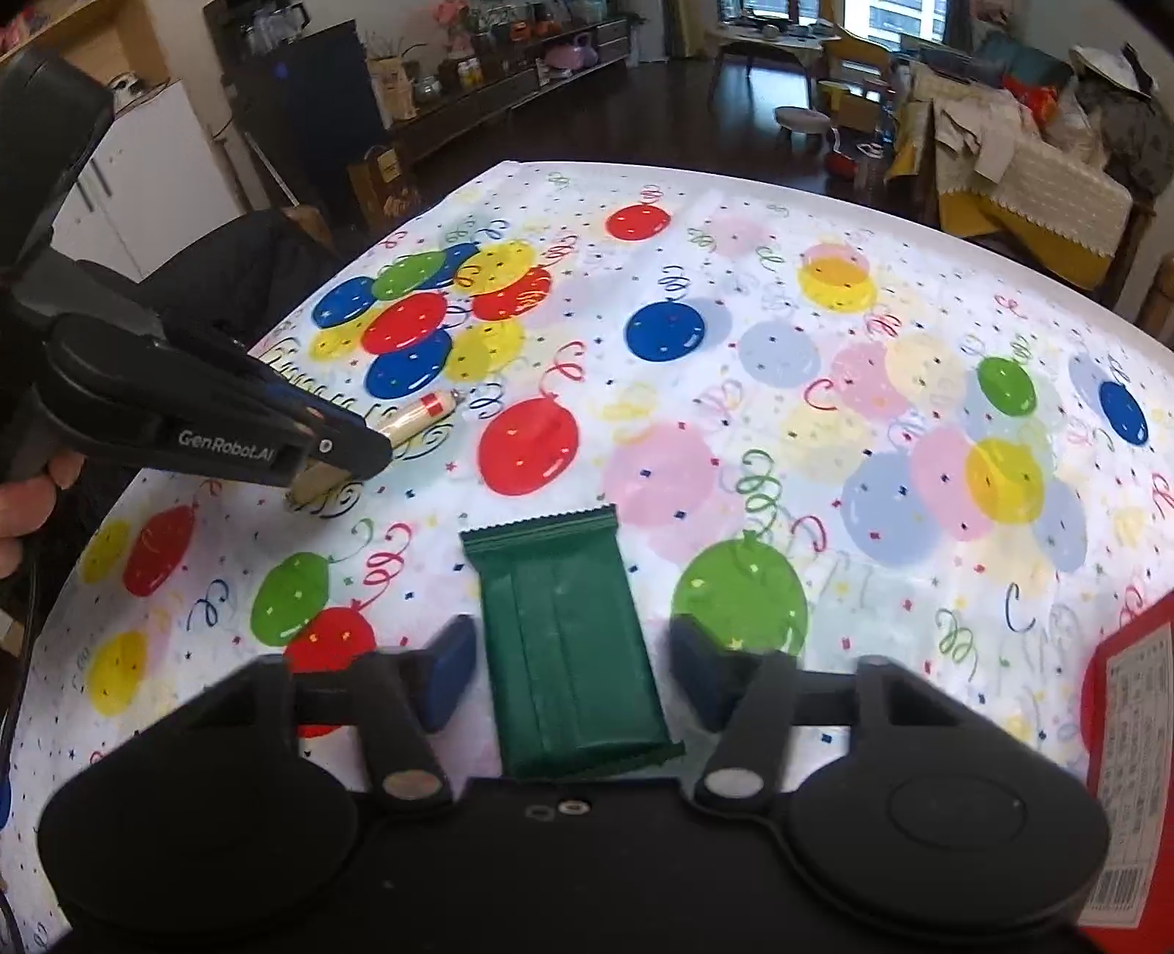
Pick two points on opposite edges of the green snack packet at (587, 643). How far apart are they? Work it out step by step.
Real size ≈ 4.3 cm
Endpoints: (488, 662), (642, 634)
Size in pixels = √((642 - 488)² + (662 - 634)²) = 157 px
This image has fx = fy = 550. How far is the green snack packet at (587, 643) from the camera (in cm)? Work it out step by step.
Distance from the camera = focal length · real size / size in pixels = 550 · 4.3 / 157 = 15.1 cm
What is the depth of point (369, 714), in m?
0.071
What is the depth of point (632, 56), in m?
3.104
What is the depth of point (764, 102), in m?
2.492
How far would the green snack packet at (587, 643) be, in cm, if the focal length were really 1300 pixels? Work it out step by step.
Distance from the camera = focal length · real size / size in pixels = 1300 · 4.3 / 157 = 35.6 cm
